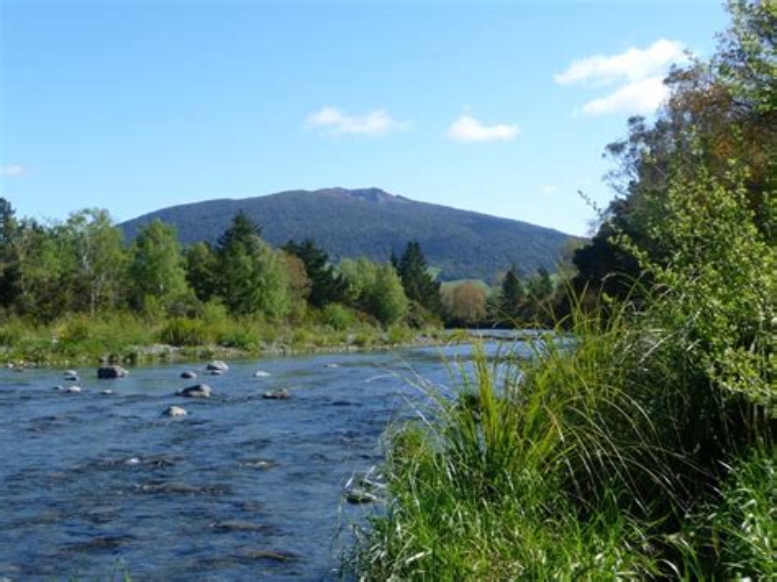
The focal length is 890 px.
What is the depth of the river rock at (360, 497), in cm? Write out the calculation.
Endpoints: (345, 496), (376, 496)
True span ≈ 27.6 cm
Span in the image = 376 - 345 = 31 px
Depth = focal length * true span / span in the image = 890 * 27.6 / 31 = 792.4 cm
